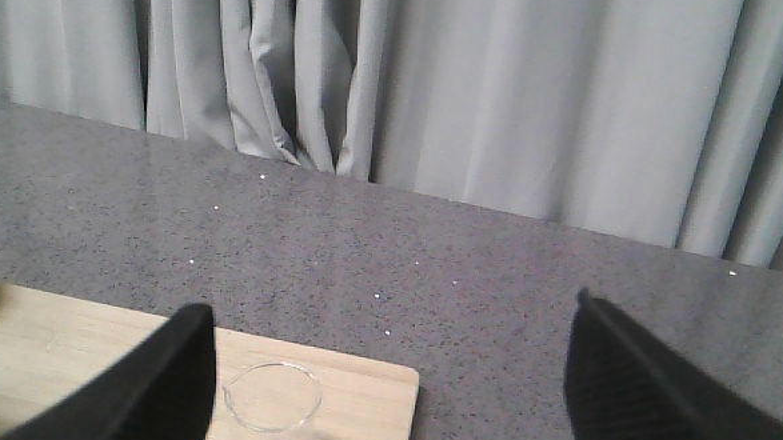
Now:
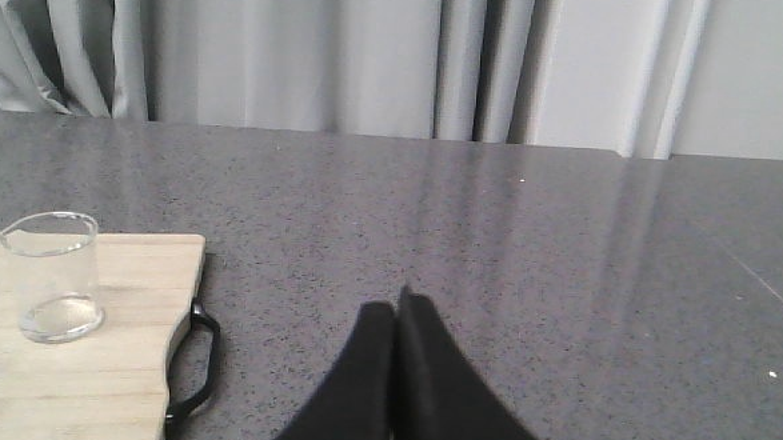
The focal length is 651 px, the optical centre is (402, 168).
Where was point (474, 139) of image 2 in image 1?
[726, 256]
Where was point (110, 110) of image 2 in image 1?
[334, 166]
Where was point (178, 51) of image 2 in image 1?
[407, 115]
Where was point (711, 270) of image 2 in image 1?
out of view
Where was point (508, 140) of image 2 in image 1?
[773, 265]
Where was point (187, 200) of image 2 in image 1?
[401, 302]
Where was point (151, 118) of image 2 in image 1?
[371, 179]
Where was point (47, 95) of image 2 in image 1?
[281, 145]
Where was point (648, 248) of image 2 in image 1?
out of view
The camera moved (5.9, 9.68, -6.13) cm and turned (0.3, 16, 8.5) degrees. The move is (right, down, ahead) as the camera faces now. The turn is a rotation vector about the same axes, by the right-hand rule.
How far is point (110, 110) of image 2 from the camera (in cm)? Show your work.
Same point in image 1: (334, 166)
Lens distortion: small
Corrected for the turn = (334, 166) rotated by (-0.3, -16, -8.5) degrees = (141, 194)
Parallax in y = 194 - 110 = 84 px
Pixels from centre = 194 - 168 = 26 px
Depth = (focal length · move down - pixels from centre · move ahead) / parallax = (651 · 9.68 - 26 · (-6.13)) / 84 = (6301.68 - (-159.38)) / 84 = 6461.06 / 84 = 76.9 cm
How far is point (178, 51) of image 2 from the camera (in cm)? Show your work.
Same point in image 1: (407, 115)
Lens distortion: small
Corrected for the turn = (407, 115) rotated by (-0.3, -16, -8.5) degrees = (213, 130)
Parallax in y = 130 - 51 = 79 px
Pixels from centre = 130 - 168 = -38 px
Depth = (focal length · move down - pixels from centre · move ahead) / parallax = (651 · 9.68 - (-38) · (-6.13)) / 79 = (6301.68 - 232.94) / 79 = 6068.74 / 79 = 76.8 cm
